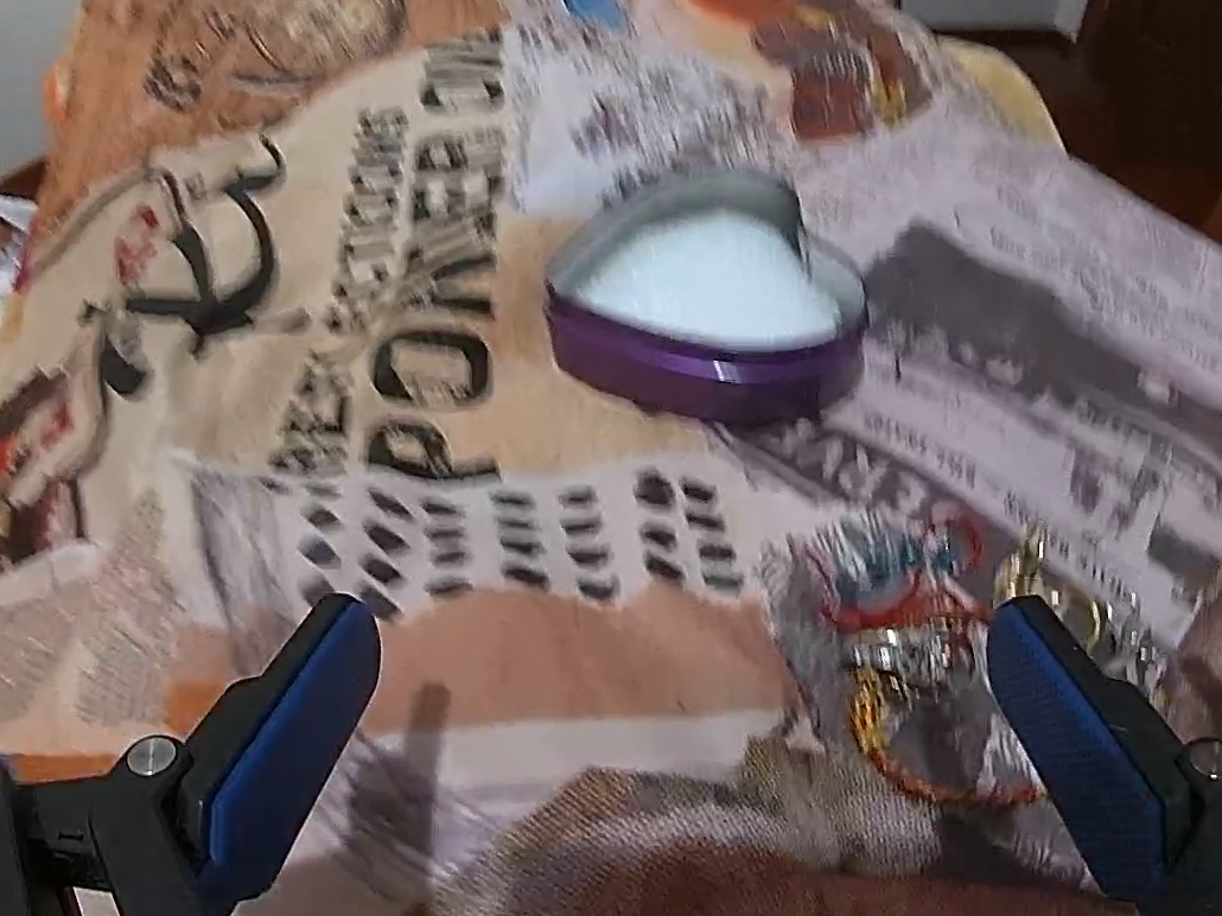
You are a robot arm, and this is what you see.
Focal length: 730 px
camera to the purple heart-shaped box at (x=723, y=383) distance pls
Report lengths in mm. roughly 214 millimetres
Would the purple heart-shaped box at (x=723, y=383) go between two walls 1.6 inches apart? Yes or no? no
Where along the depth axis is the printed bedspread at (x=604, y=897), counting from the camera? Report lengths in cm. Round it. roughly 11 centimetres
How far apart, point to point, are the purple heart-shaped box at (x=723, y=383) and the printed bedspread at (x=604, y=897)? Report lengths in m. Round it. roughly 0.14 metres
